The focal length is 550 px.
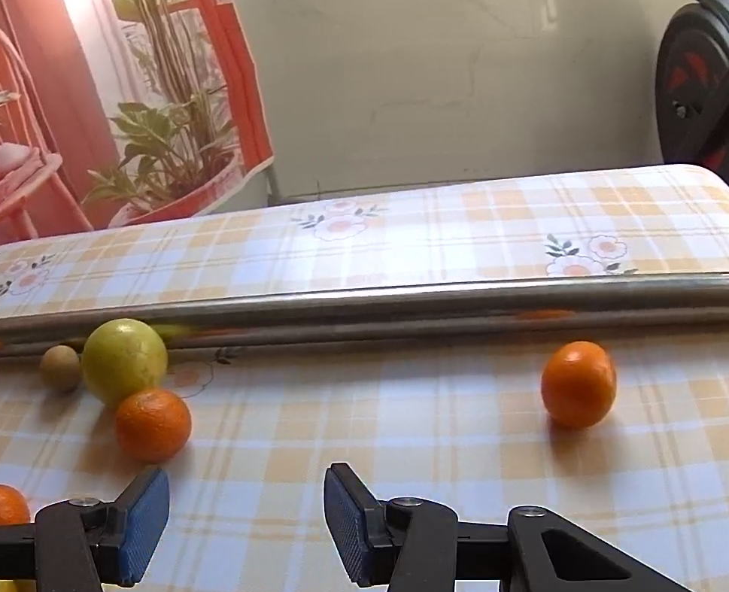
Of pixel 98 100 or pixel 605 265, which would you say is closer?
pixel 605 265

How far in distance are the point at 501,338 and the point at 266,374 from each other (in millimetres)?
126

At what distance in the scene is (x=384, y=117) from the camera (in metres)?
1.335

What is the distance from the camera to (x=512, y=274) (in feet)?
1.099

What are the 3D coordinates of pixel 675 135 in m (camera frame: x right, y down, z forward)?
(0.693, -0.352, 1.056)

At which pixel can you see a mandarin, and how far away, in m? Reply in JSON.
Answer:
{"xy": [1, 502], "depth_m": 0.207}

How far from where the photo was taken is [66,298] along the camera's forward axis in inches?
15.07

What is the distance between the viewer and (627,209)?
1.250ft

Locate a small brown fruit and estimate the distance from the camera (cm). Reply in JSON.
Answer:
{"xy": [62, 366], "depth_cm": 29.1}

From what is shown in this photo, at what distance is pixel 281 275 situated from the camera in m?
0.364

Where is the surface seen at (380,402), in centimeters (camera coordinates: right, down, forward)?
(0.8, 5.1, 26.8)

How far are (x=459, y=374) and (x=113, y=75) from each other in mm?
866

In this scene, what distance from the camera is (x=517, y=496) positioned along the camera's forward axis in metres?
0.217

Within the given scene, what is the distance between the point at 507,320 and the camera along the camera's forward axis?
0.919ft

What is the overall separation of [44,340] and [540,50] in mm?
1278

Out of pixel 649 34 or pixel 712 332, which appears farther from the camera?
pixel 649 34

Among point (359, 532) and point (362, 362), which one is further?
point (362, 362)

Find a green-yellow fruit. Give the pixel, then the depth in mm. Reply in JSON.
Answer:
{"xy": [125, 361], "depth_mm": 261}

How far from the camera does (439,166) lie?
1.411 meters

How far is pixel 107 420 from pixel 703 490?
0.988 feet
